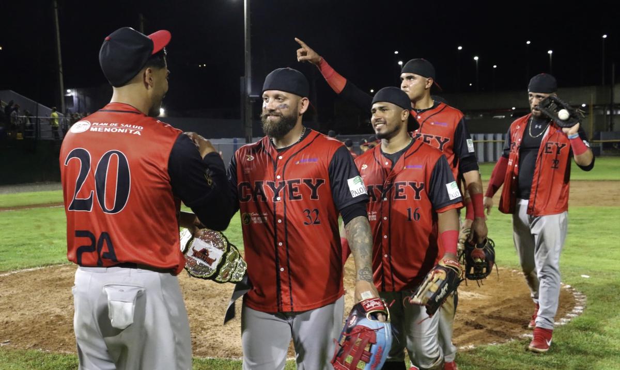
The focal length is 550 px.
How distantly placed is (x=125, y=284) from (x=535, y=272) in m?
4.91

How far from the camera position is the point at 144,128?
259 cm

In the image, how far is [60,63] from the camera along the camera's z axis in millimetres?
29062

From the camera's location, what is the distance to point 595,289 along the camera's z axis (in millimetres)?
7477

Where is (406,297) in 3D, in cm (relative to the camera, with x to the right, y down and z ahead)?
(71, 83, 409)

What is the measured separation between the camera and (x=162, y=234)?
2613 millimetres

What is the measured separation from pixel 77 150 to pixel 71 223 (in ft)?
1.16

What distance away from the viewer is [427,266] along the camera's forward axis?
4160 mm

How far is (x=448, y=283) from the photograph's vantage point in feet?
11.7

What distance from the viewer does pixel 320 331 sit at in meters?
3.27

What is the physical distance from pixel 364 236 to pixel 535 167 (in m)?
3.52

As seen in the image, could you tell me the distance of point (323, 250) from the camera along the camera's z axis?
3357 millimetres

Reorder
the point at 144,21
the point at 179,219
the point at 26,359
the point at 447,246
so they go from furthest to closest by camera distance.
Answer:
the point at 144,21, the point at 26,359, the point at 447,246, the point at 179,219

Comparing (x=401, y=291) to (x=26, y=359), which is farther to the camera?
(x=26, y=359)

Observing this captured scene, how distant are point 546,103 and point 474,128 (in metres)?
53.5

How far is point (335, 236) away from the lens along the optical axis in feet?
11.2

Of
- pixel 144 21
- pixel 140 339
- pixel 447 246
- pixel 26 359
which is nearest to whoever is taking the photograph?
pixel 140 339

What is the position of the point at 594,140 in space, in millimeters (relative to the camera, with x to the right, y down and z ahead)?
(24848, -3875, 48188)

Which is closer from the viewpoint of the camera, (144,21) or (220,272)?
(220,272)

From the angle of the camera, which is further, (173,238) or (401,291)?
(401,291)

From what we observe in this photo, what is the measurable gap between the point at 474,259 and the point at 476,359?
922 mm

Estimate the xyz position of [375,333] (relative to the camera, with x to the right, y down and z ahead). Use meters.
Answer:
(0.32, 0.72, 2.68)

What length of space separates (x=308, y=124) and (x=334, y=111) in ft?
43.8
